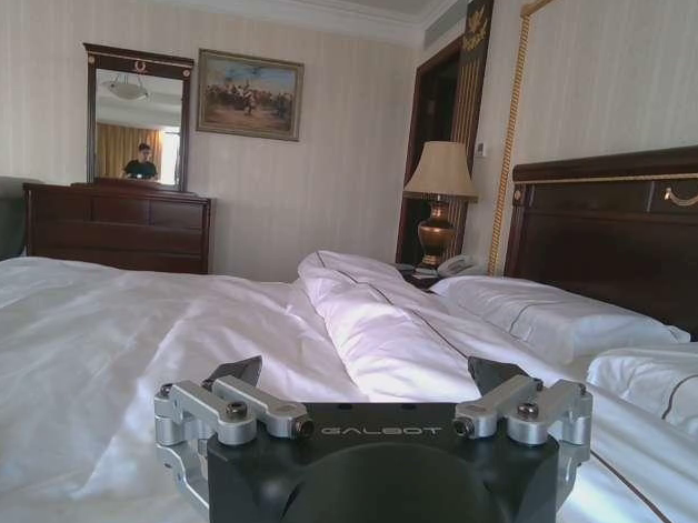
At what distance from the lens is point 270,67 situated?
339.8cm

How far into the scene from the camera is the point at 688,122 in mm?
1334

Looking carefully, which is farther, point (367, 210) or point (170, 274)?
point (367, 210)

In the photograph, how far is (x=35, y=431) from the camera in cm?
54.9

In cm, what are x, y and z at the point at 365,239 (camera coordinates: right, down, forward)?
(13.9, -19.2, 377.7)

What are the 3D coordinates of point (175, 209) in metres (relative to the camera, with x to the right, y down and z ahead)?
(-1.191, -0.358, 2.968)

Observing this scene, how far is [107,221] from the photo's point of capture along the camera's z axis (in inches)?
113.24

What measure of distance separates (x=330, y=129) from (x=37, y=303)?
287.3cm

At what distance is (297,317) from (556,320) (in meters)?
0.746

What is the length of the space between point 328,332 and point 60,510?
0.662 m

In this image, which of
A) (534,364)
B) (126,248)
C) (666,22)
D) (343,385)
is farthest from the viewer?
(126,248)

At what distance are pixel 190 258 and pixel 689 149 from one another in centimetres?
275.6

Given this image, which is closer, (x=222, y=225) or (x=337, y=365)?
(x=337, y=365)

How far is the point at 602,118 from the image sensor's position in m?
1.660

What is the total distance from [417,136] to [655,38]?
2195mm

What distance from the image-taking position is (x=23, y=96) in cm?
307.4

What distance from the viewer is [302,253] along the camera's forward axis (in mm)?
3682

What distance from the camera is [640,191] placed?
4.668 feet

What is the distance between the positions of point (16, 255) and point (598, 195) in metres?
3.634

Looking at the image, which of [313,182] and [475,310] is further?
[313,182]

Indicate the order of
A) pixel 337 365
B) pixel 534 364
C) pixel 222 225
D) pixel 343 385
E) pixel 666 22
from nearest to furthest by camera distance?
pixel 534 364 → pixel 343 385 → pixel 337 365 → pixel 666 22 → pixel 222 225

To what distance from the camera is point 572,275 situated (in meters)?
1.710

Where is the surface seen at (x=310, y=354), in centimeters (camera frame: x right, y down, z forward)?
(-8.0, 19.6, 91.2)
